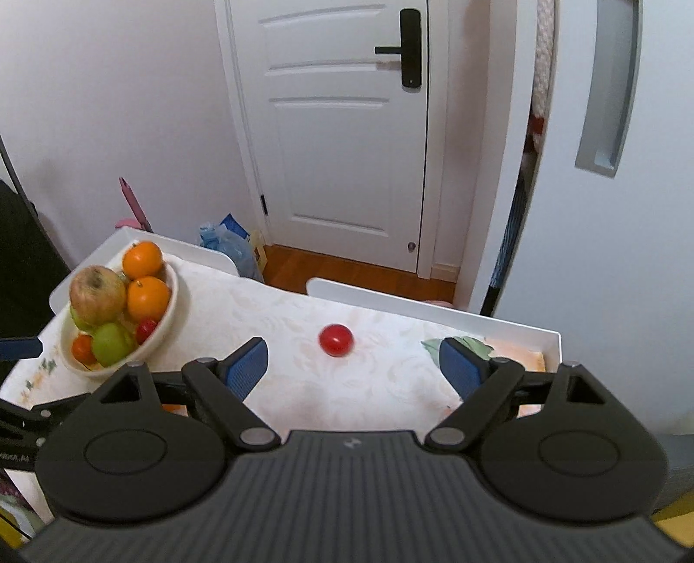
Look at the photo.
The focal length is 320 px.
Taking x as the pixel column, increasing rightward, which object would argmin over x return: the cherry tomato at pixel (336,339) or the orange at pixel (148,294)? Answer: The orange
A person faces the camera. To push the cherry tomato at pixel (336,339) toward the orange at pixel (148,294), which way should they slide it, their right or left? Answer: Right
